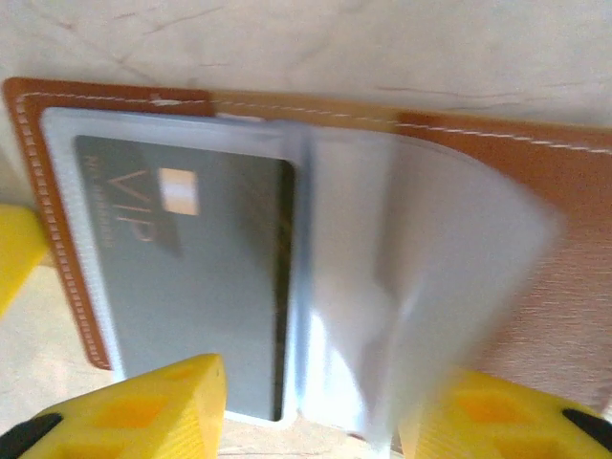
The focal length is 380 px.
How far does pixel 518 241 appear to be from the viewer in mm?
87

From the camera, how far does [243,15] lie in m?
0.082

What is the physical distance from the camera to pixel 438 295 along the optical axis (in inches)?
3.77

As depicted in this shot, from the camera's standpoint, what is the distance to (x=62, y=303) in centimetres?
14.0

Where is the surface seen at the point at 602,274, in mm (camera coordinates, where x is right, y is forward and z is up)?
(71, 88, -10)

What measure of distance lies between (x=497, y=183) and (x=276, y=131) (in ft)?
0.163

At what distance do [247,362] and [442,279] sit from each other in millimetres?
61

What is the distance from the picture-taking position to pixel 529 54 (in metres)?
0.073

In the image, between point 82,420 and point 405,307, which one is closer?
point 82,420

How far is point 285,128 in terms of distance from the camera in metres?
0.084

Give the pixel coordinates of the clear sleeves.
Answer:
(449, 249)

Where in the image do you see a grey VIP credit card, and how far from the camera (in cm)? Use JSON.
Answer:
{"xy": [182, 277], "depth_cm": 10.5}

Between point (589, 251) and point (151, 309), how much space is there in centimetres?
11.7

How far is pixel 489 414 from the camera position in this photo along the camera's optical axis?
0.071 meters

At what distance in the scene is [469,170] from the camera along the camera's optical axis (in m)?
0.082

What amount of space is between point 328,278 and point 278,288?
13 mm

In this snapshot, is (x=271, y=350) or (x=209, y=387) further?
(x=271, y=350)

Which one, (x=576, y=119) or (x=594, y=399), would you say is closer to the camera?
(x=576, y=119)

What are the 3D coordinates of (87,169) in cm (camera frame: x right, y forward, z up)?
(-5.6, 9.8, 1.6)
